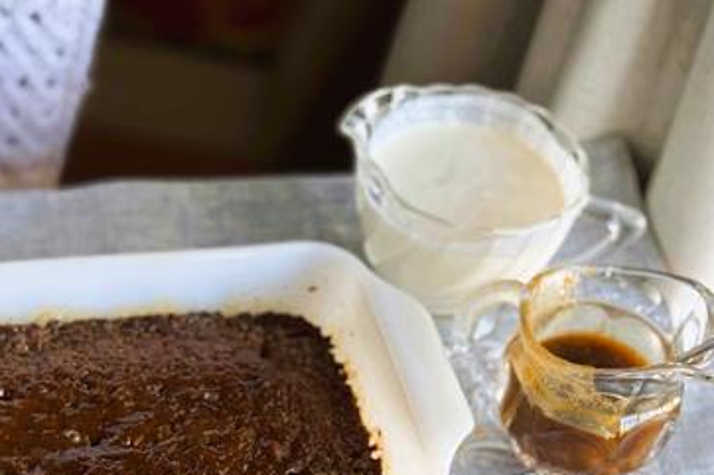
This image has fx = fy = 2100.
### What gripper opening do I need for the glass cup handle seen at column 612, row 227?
1.1 in

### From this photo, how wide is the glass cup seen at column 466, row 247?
3.7 in

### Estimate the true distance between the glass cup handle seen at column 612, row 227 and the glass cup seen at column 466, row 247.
3.6 in

